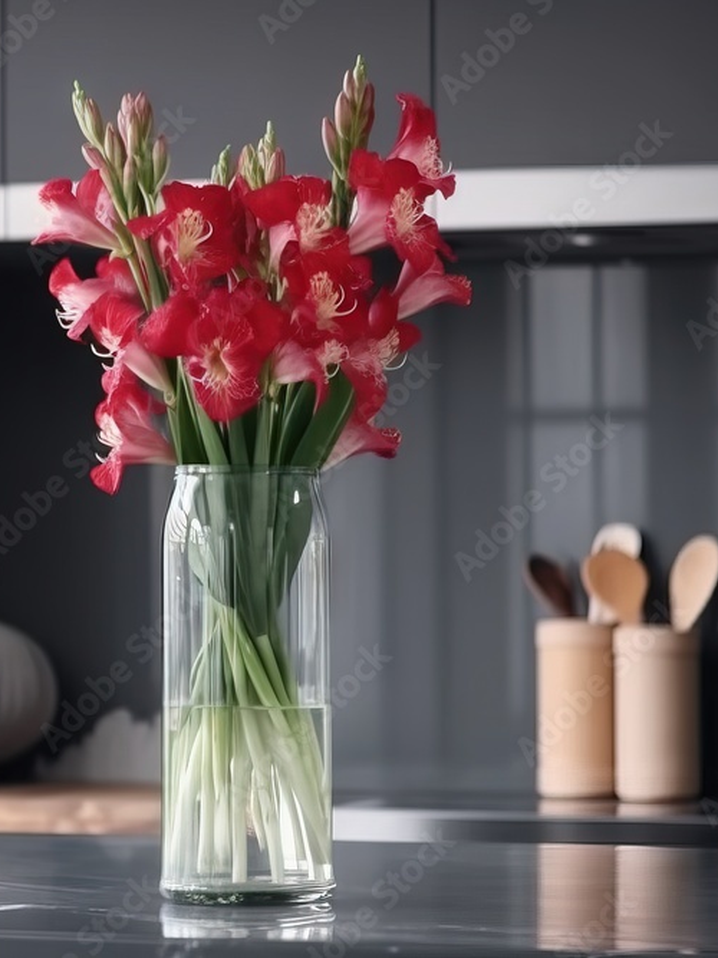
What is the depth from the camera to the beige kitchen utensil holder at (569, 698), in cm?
242.4
